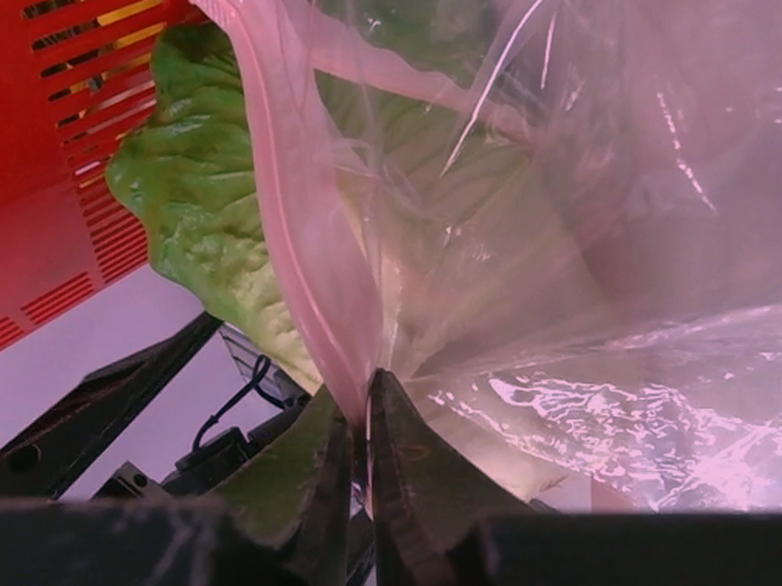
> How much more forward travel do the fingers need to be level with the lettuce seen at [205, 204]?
Approximately 61 mm.
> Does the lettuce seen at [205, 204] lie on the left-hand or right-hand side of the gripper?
Left.
